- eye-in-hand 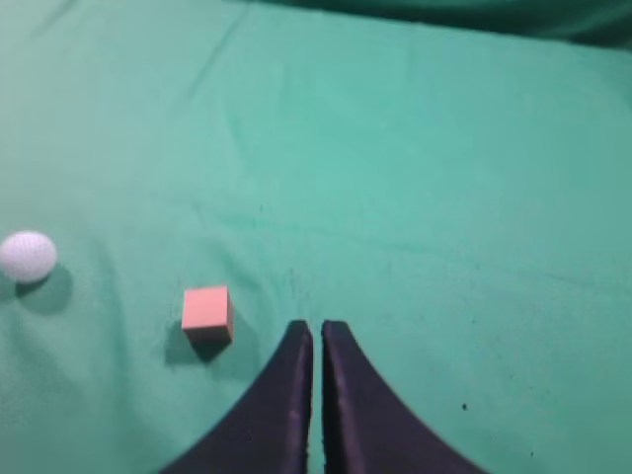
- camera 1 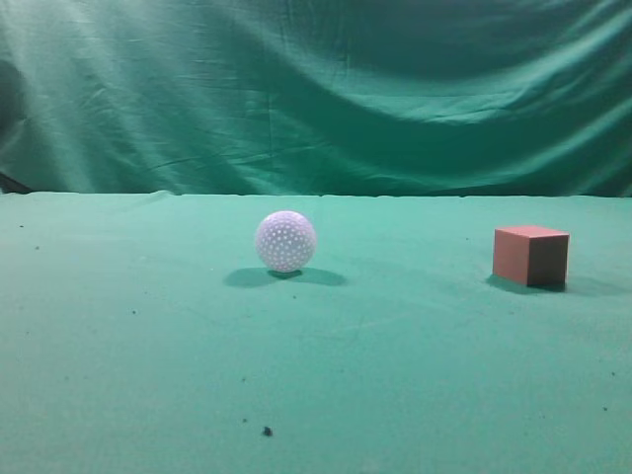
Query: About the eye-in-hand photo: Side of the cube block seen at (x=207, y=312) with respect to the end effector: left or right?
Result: Left
